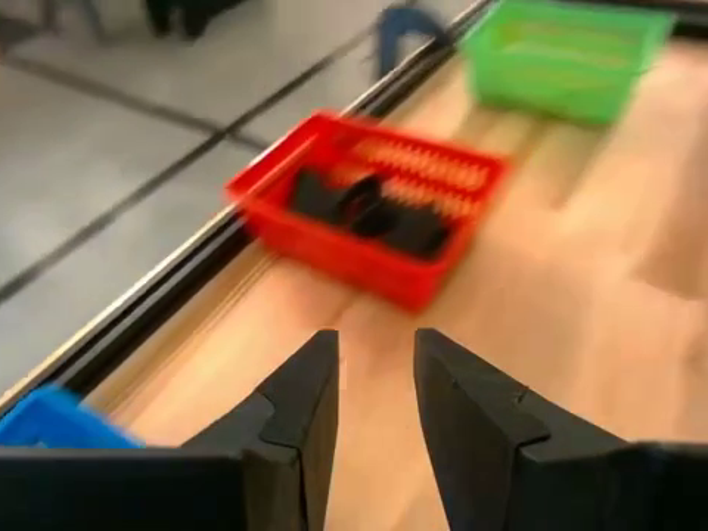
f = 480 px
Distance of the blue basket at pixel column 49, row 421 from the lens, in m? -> Roughly 0.210 m
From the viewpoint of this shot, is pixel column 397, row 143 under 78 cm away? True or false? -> True
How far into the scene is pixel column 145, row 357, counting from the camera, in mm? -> Roughly 285 mm
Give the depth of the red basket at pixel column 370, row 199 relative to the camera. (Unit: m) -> Roughly 0.323 m
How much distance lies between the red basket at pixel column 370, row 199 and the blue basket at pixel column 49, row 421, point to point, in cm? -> Roughly 22.0 cm
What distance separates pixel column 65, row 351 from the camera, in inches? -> Roughly 10.5 in
